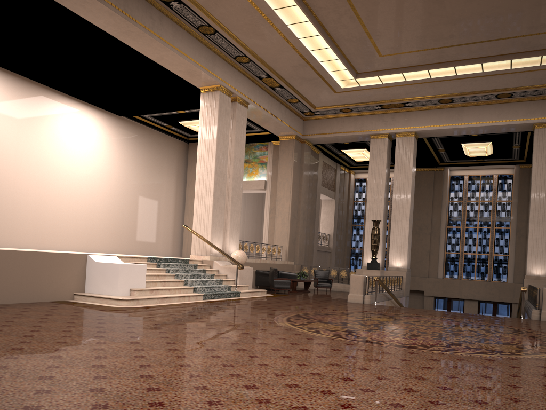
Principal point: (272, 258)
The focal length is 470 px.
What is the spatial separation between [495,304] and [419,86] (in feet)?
39.6

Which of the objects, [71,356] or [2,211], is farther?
[2,211]

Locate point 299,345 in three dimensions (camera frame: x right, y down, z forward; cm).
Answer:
(34, 110, 601)

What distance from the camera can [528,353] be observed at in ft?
21.4

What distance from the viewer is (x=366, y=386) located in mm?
4137

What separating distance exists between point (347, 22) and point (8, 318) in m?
10.7

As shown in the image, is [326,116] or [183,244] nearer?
[326,116]

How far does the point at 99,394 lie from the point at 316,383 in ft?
5.90

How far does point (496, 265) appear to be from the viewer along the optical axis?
23.3 meters

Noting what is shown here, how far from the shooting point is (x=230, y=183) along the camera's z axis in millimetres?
15397

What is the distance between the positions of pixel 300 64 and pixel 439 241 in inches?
514

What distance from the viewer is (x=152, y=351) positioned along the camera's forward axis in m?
5.07

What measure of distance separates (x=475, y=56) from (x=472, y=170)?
11000 millimetres

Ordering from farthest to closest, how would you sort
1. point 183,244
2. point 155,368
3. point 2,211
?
1. point 183,244
2. point 2,211
3. point 155,368

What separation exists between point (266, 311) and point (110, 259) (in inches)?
145

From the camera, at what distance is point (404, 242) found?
18145 mm

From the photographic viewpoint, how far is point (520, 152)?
817 inches

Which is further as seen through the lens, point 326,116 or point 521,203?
point 521,203

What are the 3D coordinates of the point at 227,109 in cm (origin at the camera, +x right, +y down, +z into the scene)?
(-143, -474, 1493)

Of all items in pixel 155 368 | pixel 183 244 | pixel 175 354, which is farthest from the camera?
pixel 183 244

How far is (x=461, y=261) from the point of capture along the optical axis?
24057 millimetres

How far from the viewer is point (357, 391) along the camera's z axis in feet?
12.9

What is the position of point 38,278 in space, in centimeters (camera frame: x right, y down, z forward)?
(-448, 37, 898)
